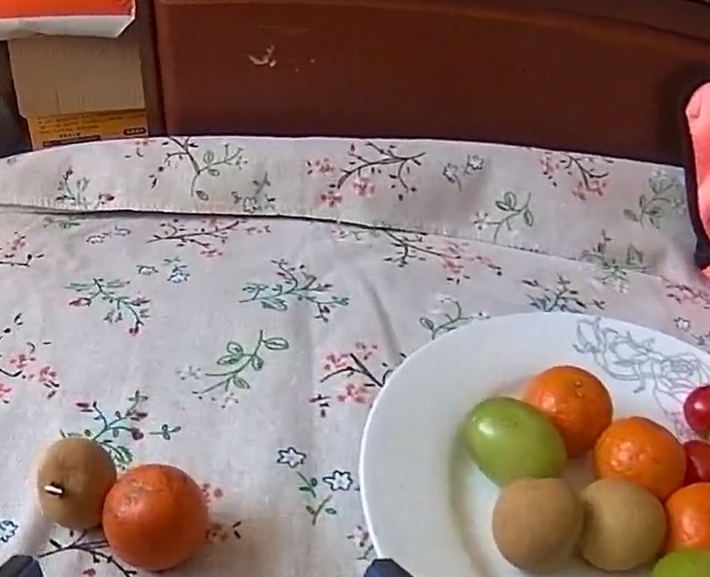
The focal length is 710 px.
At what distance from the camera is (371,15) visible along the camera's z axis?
1.289 feet

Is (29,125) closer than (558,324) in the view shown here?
No

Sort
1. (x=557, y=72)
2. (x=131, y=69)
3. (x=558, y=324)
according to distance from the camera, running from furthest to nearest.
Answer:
(x=131, y=69), (x=557, y=72), (x=558, y=324)

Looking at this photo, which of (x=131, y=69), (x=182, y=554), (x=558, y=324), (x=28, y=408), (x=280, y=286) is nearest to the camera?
(x=182, y=554)

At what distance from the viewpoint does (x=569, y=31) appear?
0.391 m

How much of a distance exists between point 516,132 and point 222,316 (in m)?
0.219

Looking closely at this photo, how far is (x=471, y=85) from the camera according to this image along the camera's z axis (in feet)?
1.353

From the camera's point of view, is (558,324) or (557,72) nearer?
(558,324)

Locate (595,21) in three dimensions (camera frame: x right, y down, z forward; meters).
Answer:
(0.145, -0.156, 0.386)

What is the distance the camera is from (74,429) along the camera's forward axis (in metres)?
0.252

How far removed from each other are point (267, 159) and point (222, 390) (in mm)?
166

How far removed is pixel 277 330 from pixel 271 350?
0.012m

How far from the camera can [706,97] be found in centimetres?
38.5

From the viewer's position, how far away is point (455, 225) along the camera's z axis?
0.410 m

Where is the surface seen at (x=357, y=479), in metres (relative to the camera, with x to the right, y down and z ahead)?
(0.002, 0.065, 0.243)

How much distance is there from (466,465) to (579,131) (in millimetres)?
258

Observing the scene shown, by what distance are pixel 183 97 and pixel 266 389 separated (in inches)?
8.84

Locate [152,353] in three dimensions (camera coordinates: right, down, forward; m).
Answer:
(-0.085, 0.027, 0.295)

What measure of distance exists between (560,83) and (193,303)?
251mm

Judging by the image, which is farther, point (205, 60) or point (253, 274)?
point (205, 60)

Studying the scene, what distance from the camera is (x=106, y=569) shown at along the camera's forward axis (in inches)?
7.92

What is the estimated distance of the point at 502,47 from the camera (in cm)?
39.9

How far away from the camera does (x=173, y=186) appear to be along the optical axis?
40.1 centimetres
